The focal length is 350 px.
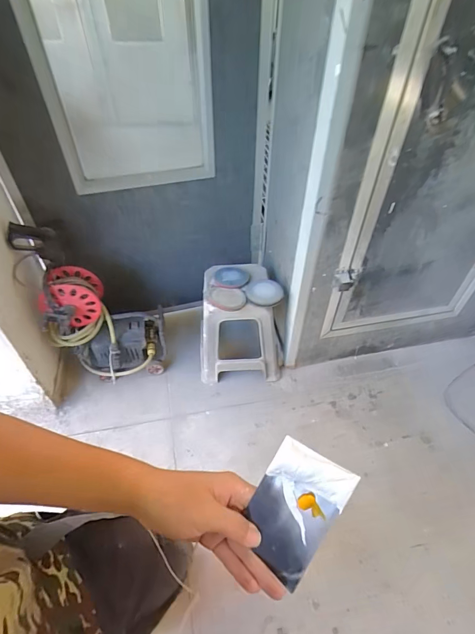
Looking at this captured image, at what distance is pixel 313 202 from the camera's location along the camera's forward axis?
44.05 inches

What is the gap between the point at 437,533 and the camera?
1200 mm

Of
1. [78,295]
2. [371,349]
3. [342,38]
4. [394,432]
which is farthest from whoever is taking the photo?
[371,349]

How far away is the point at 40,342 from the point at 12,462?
3.892ft

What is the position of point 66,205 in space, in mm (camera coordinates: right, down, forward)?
(-657, -429, 1335)

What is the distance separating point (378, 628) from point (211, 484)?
1135 millimetres

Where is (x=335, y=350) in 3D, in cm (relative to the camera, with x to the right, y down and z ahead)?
(45.1, 15.3, 160.8)

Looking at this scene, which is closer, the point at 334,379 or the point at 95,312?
the point at 95,312

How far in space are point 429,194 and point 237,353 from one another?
35.77 inches

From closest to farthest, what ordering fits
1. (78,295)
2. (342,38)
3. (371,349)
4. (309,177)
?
1. (342,38)
2. (309,177)
3. (78,295)
4. (371,349)

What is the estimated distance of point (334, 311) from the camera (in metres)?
1.414

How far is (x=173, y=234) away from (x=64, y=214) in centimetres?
42.4

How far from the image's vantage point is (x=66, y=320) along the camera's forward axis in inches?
49.98

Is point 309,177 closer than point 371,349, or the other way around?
point 309,177

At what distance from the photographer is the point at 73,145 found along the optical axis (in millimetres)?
1225

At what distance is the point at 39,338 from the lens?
4.485 feet

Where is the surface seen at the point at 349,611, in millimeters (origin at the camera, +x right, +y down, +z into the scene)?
(344, 900, 1067)

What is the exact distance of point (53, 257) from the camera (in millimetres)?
1354

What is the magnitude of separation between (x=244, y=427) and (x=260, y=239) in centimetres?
86.0

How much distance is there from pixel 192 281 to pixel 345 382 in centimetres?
85.4

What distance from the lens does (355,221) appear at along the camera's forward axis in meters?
1.171

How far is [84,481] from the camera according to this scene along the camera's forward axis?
0.332 meters

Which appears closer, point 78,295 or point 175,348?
point 78,295
